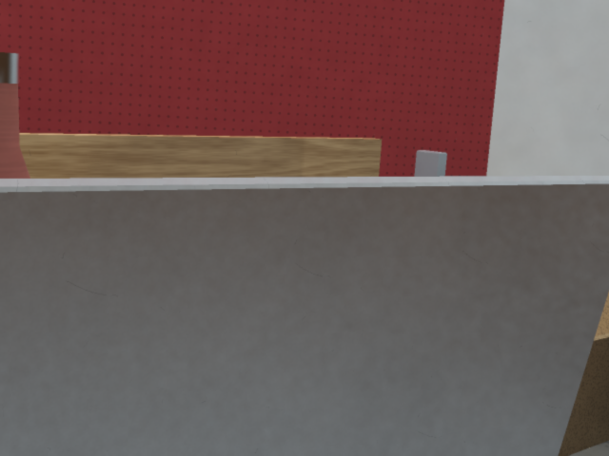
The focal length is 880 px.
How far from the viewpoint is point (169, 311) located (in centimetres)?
23.6

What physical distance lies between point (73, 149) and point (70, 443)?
838 millimetres

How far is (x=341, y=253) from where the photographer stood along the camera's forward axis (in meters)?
0.27

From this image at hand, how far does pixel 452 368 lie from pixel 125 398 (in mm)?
130

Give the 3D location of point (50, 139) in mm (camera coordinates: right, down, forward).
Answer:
(-293, -103, 1007)

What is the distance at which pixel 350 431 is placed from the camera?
0.30 m

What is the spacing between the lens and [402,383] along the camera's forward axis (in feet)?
1.00

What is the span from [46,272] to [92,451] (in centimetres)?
5.7

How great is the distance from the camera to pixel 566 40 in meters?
1.17

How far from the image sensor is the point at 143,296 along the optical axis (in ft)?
0.75

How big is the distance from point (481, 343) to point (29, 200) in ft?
0.60

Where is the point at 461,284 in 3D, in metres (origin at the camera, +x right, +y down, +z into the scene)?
(0.054, 0.020, 0.305)

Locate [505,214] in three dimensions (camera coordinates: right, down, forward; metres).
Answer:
(0.069, -0.005, 0.305)

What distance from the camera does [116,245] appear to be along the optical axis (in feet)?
0.72

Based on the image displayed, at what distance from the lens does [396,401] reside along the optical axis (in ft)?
1.00

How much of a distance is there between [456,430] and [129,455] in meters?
0.14

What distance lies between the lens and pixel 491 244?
1.006 ft
